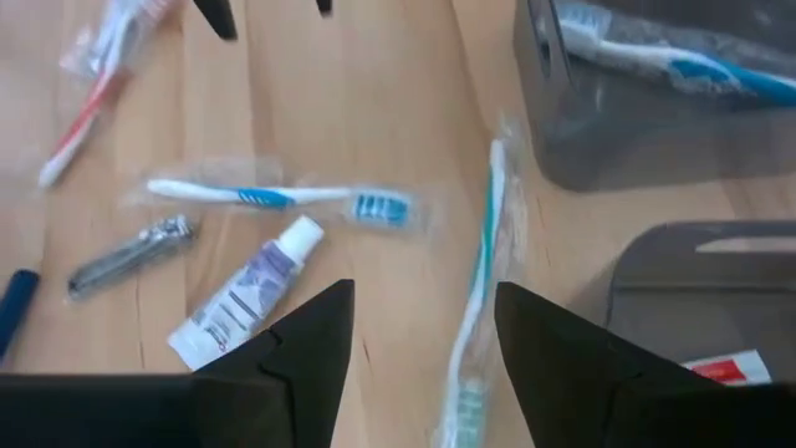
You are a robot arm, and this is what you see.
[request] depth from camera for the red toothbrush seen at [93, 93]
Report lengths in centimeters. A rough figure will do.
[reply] About 27 cm
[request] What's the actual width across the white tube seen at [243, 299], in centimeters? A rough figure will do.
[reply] About 3 cm
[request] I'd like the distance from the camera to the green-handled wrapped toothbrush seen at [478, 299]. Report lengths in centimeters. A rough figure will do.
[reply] About 20 cm
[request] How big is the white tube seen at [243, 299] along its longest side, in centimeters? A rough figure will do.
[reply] About 10 cm
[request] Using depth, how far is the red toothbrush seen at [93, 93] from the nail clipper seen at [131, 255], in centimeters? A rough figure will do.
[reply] About 12 cm
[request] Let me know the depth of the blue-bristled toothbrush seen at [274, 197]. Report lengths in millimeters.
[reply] About 226 mm
